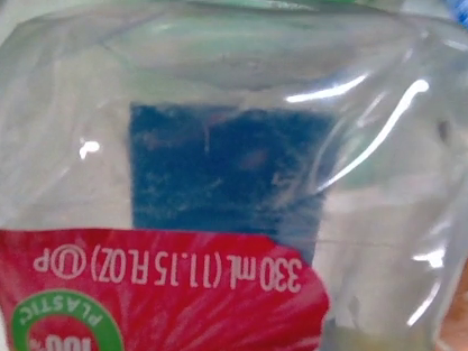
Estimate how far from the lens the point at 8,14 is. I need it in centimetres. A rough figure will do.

25

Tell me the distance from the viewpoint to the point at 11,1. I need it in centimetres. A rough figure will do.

25

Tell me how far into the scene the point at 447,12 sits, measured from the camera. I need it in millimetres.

223

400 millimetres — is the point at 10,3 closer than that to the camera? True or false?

True

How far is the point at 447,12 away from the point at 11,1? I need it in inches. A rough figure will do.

9

